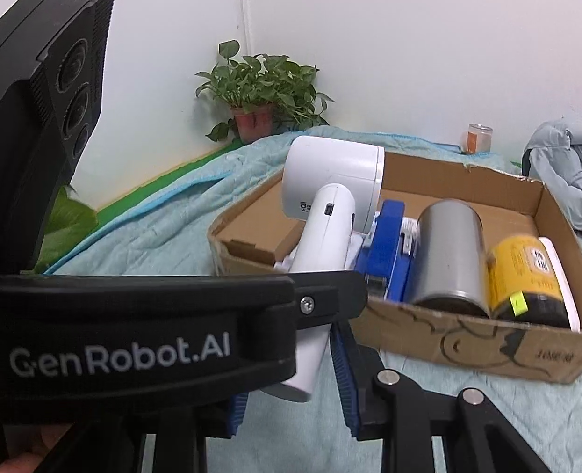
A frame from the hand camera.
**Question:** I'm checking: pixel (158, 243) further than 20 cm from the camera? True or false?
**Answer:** true

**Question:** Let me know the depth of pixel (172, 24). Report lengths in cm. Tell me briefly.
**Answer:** 68.6 cm or so.

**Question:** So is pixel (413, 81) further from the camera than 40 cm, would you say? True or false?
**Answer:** true

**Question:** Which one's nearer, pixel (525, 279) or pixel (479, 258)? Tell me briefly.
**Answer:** Pixel (525, 279).

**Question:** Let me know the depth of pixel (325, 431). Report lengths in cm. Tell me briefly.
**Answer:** I'd estimate 19.1 cm.

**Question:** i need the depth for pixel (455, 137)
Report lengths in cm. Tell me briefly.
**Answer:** Maybe 84.8 cm.

